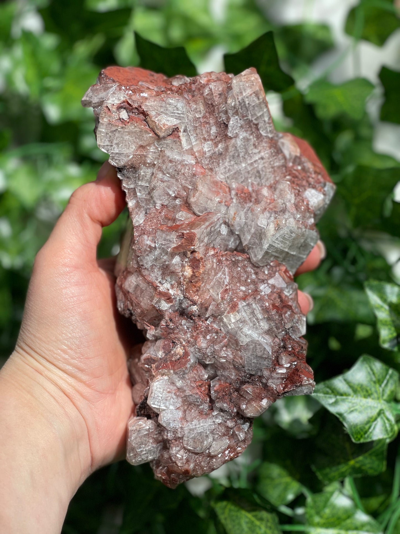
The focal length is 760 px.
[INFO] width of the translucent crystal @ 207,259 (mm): 85
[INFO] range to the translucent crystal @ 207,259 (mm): 339
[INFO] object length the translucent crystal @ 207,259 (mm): 175
